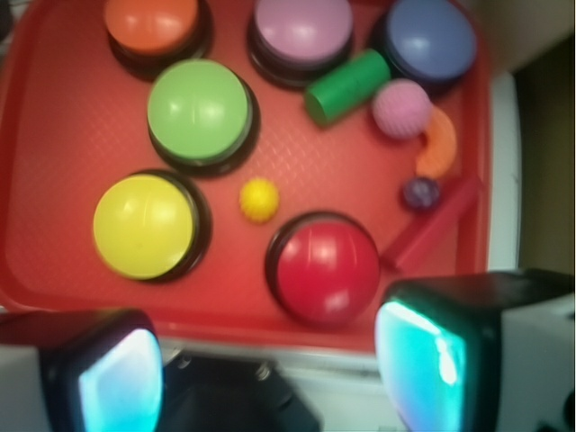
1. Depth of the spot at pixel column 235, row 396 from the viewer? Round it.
21 centimeters, roughly.
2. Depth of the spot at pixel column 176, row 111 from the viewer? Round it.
20 centimeters, roughly.
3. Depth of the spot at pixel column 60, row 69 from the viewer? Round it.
24 centimeters, roughly.
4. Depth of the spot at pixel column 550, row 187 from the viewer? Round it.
23 centimeters, roughly.
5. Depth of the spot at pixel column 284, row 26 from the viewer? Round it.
21 centimeters, roughly.
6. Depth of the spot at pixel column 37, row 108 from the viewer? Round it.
24 centimeters, roughly.
